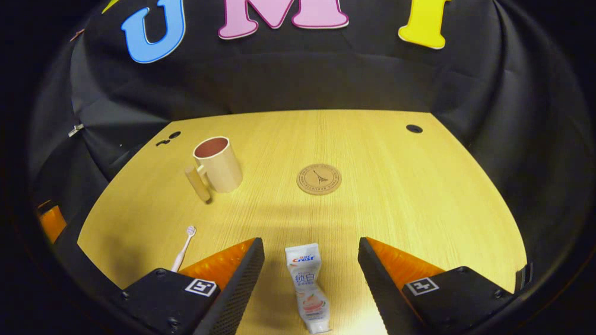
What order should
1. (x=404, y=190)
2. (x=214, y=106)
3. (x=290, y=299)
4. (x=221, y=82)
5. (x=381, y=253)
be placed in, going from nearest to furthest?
(x=381, y=253) → (x=290, y=299) → (x=404, y=190) → (x=221, y=82) → (x=214, y=106)

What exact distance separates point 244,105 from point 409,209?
2.051 ft

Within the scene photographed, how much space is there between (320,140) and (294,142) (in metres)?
0.072

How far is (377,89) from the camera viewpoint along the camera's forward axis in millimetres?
547

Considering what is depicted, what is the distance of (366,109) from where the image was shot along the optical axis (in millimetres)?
627

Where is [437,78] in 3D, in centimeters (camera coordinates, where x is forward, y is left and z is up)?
(46.0, -48.0, 34.7)

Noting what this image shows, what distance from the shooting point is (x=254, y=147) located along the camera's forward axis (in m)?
0.516

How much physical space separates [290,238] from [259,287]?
107 mm

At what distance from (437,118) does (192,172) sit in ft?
2.710

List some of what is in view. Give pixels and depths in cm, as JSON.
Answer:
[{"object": "coaster", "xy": [318, 179], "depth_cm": 39.1}, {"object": "cup", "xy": [217, 165], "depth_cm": 33.7}, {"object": "worktop", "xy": [403, 206], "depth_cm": 30.6}, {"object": "toothbrush", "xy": [184, 246], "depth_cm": 27.2}]

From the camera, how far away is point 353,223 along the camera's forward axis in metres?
0.298

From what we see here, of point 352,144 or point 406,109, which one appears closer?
point 352,144

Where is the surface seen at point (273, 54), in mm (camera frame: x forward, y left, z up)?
(461, 76, 371)

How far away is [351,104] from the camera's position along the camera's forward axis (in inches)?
23.99

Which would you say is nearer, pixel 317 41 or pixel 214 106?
pixel 317 41

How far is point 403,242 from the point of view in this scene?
0.249 meters

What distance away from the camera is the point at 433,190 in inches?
12.54

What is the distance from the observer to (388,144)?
462mm
